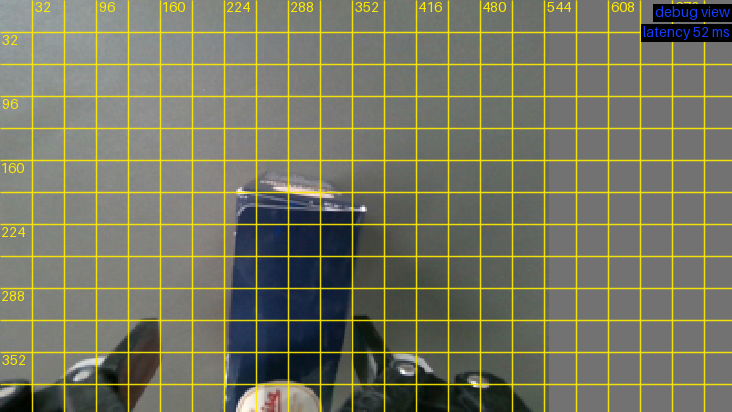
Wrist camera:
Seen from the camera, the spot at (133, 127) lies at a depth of 22.0 cm.
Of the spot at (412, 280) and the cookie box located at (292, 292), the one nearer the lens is the cookie box located at (292, 292).
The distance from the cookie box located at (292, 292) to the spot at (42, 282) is 22.3 cm.
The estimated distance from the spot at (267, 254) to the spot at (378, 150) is 15.0 cm.
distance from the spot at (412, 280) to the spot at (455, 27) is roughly 16.8 cm
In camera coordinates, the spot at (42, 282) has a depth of 23.9 cm.
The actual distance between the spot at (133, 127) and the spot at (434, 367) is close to 27.6 cm.
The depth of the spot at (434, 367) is 24.7 cm.
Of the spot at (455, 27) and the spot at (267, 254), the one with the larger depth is the spot at (455, 27).
